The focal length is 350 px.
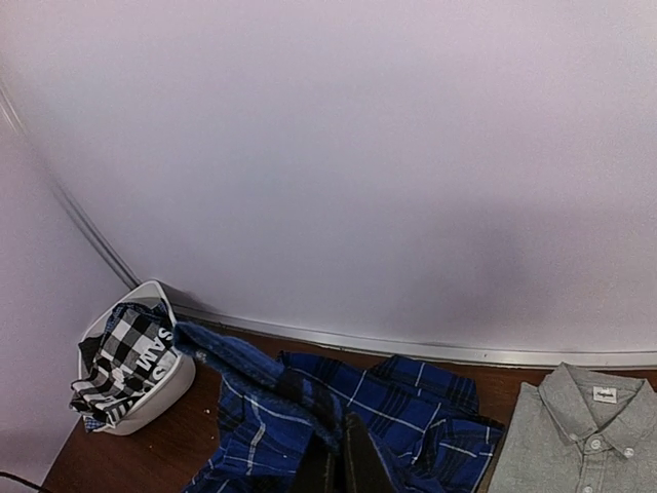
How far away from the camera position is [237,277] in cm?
58.7

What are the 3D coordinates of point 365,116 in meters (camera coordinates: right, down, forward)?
(0.030, -0.116, 0.300)

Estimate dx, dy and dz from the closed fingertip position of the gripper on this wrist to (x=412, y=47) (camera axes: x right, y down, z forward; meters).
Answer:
(0.061, -0.210, 0.148)

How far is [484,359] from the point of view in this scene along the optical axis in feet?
1.494

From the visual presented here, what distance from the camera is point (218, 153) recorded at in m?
0.398

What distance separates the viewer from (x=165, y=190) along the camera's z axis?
49.0cm

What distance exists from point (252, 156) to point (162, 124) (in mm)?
138

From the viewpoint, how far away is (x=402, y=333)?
20.41 inches

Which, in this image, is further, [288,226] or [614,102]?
[288,226]

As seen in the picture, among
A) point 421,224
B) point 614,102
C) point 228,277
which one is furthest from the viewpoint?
point 228,277

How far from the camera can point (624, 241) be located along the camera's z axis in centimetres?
27.1

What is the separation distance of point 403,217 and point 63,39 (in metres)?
0.541

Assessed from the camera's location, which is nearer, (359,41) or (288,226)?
(359,41)

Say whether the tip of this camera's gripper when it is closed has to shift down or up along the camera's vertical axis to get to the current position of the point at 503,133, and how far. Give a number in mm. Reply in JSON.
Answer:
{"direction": "up", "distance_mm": 149}

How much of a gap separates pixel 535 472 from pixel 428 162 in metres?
0.360

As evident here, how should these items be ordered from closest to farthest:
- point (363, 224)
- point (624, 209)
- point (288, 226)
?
point (624, 209), point (363, 224), point (288, 226)

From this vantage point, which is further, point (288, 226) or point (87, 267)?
point (87, 267)

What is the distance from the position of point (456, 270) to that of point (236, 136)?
0.296 m

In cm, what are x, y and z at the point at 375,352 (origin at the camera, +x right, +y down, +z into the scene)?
(6.7, 17.2, 53.6)

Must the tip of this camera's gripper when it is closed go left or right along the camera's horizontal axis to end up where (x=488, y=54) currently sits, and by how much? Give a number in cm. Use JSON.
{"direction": "right", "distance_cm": 11.6}

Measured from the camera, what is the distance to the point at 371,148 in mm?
322

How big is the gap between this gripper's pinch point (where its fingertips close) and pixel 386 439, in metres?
0.365

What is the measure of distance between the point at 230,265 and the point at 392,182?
33.9 cm

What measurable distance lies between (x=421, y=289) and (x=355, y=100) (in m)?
0.251

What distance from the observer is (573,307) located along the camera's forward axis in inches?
14.04

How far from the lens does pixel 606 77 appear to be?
188 millimetres

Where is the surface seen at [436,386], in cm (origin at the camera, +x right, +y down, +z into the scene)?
(13.4, 18.3, 41.1)
